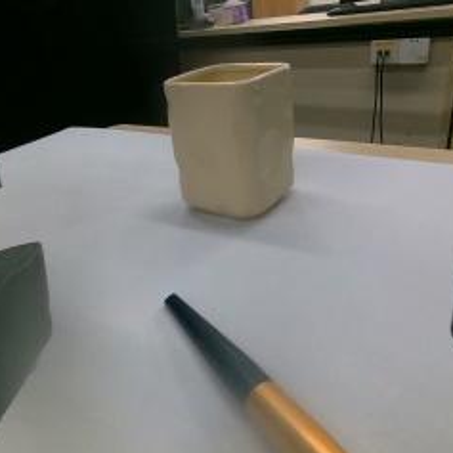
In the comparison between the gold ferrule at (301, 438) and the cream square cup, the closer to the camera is the gold ferrule.
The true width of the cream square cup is 9.6 cm.
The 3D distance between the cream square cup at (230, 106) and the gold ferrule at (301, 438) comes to 21.2 cm.
